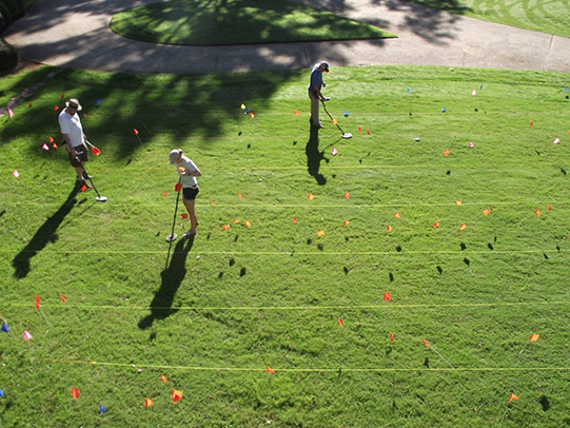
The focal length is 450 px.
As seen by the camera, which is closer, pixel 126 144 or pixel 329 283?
pixel 329 283

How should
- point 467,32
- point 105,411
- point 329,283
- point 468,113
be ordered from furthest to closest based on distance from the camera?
point 467,32
point 468,113
point 329,283
point 105,411

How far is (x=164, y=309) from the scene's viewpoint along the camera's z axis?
6.38 m

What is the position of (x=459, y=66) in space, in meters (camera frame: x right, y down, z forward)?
(5.30, -4.48, 14.10)

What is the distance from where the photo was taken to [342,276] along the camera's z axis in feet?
23.3

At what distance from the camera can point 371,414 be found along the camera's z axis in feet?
17.7

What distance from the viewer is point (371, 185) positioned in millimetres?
9033

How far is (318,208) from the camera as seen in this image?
27.5 ft

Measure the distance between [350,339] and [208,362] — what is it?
1922mm

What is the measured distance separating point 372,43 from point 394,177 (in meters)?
8.05

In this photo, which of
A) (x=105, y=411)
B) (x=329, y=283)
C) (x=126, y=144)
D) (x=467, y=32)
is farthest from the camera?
(x=467, y=32)

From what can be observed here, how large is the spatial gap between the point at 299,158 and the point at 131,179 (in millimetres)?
3547

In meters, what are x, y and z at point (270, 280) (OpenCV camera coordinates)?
(-0.23, 1.03, 6.92)

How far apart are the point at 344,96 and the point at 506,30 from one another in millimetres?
8838

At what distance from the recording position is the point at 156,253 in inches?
286

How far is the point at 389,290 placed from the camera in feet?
22.7

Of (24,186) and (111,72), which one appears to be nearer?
(24,186)

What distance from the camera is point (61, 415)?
16.6ft

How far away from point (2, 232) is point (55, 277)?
1.69 meters

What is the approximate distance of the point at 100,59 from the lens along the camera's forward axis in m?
13.9

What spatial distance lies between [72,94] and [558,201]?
11.7m

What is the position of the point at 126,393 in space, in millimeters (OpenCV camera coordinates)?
(-1917, 2177, 5342)
